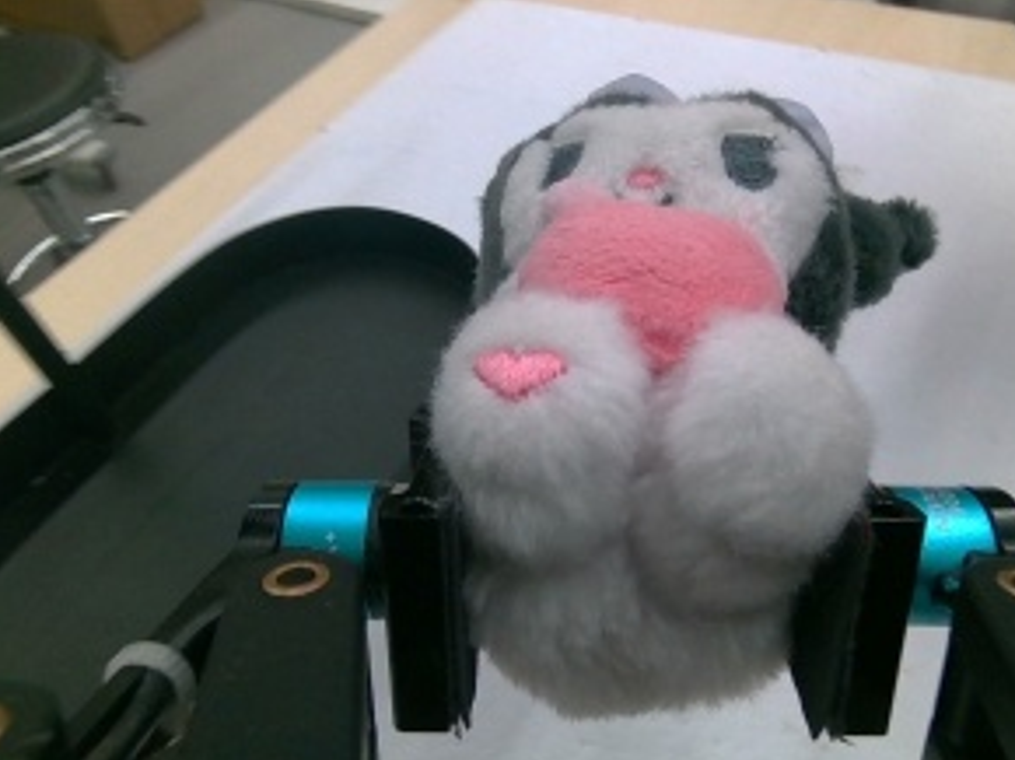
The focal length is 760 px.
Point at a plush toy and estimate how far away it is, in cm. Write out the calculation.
Pixel: (652, 425)
Opposite edges: (454, 344), (864, 461)
Size in pixels = sqrt((864 - 454)^2 + (461 - 344)^2) = 426 px
Real size ≈ 4.2 cm
Distance = focal length * real size / size in pixels = 760 * 4.2 / 426 = 7.5 cm
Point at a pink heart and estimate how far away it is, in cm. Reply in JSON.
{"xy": [512, 372], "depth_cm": 7.3}
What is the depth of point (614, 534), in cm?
7.4
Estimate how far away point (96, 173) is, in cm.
154.5
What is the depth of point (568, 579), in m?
0.076
